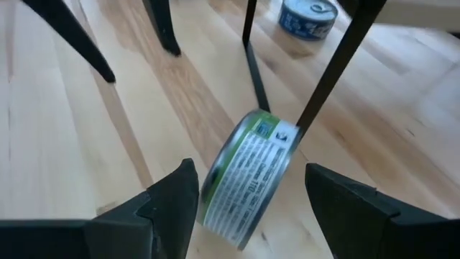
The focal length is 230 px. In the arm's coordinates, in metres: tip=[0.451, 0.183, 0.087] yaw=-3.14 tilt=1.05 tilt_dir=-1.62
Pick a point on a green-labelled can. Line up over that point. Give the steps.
Green-labelled can: pixel (248, 173)
Spot straight below the gripper: (255, 172)
Offset right in the image ≈ -0.003 m
Offset up in the image ≈ 0.001 m
Image right, in the arm's axes = (cos(yaw), sin(yaw)) = (cos(-3.14), sin(-3.14)) = (-1.000, -0.002)
Image up, in the arm's axes = (-sin(yaw), cos(yaw)) = (0.002, -1.000)
Move = offset right × image right + offset up × image up = -0.003 × (-1.000, -0.002) + 0.001 × (0.002, -1.000) = (0.003, -0.001) m
New position = tip + move = (0.451, 0.183) + (0.003, -0.001) = (0.454, 0.182) m
Distance to move = √(0.003² + (-0.001)²) = 0.003 m
Already lined up (within 0.02 m)? 0.003 < 0.02, so yes
